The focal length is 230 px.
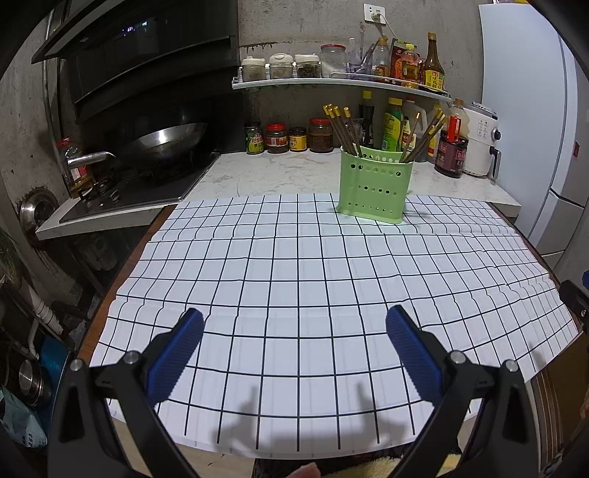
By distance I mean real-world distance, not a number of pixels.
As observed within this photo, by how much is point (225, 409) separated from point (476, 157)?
1042 mm

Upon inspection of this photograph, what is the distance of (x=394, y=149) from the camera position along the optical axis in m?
0.76

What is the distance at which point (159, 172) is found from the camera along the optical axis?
0.64 m

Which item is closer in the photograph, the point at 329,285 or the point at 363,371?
the point at 363,371

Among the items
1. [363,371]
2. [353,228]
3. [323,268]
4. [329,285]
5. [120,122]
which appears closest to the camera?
[363,371]

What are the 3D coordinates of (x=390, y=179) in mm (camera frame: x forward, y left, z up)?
(379, -179, 126)

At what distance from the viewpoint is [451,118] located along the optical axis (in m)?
0.54

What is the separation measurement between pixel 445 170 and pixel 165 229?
0.89 meters

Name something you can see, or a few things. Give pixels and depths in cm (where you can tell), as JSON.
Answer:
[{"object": "checked cloth", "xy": [313, 294], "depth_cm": 30.5}, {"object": "wok", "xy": [166, 142]}, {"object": "marble counter", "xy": [287, 173], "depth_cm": 65.2}, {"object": "green perforated utensil holder", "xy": [374, 186], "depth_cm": 40.0}]

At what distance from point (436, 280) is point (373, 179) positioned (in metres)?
0.21

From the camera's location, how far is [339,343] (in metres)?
0.25

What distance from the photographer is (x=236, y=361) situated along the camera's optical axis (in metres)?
0.23

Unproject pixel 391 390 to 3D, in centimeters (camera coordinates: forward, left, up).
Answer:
(19.5, -10.6, -15.5)

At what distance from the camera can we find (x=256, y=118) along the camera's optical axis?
77.9cm

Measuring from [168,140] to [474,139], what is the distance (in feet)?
3.96

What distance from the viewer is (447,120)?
0.57 m

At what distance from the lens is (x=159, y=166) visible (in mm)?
613

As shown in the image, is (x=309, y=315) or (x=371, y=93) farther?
(x=371, y=93)
